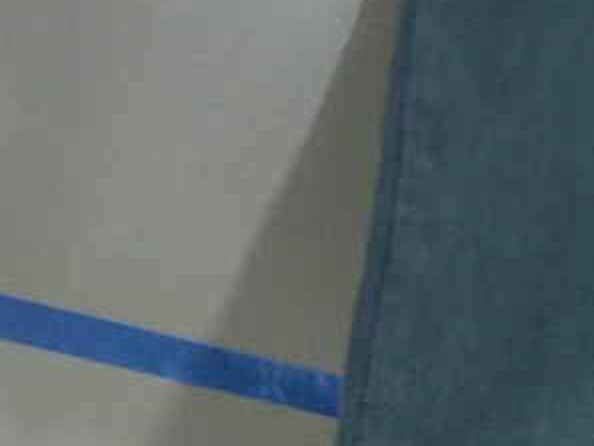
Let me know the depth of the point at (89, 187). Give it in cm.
Around 20.3 cm.
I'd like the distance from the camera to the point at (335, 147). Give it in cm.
Around 21.7 cm.
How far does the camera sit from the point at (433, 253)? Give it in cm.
Around 21.6 cm.
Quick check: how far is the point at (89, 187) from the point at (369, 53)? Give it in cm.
Around 7.1 cm.
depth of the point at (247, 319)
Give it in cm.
Around 21.4 cm.
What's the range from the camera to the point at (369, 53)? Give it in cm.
Around 21.7 cm.
